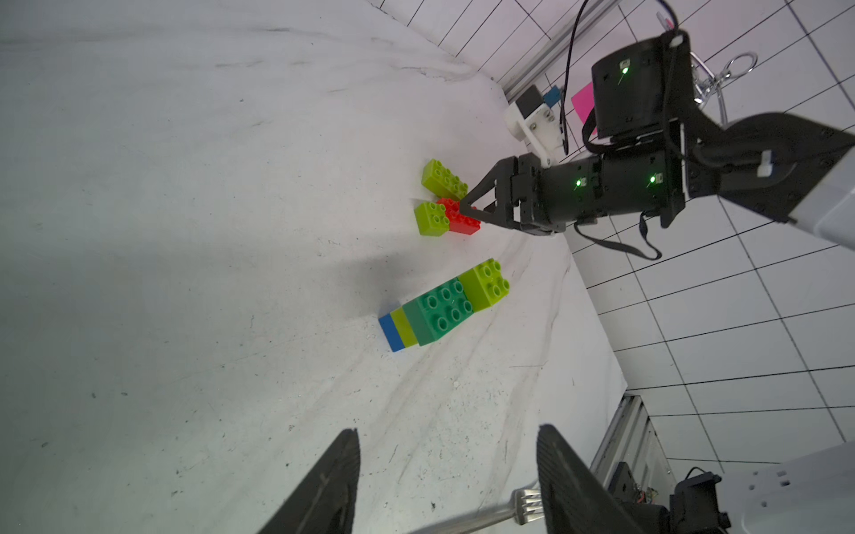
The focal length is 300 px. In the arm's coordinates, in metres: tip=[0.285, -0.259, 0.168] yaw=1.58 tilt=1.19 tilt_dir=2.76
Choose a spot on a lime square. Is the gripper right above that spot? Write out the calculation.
Lime square: at (444, 310)
Spot straight below the gripper: (278, 452)
Error right in the image ≈ 0.073 m
Error up in the image ≈ 0.089 m
Image right, in the arm's axes = (cos(yaw), sin(yaw)) = (cos(1.58), sin(1.58)) = (-0.009, 1.000)
Image up, in the arm's axes = (-sin(yaw), cos(yaw)) = (-1.000, -0.009)
Move = error right × image right + error up × image up = 0.073 × (-0.009, 1.000) + 0.089 × (-1.000, -0.009) = (-0.090, 0.072) m
Target = tip + move = (0.285, -0.259) + (-0.090, 0.072) = (0.195, -0.187) m
Length of the move = √((-0.090)² + 0.072²) = 0.115 m
Lined up (within 0.02 m)? 0.115 ≥ 0.02, so no
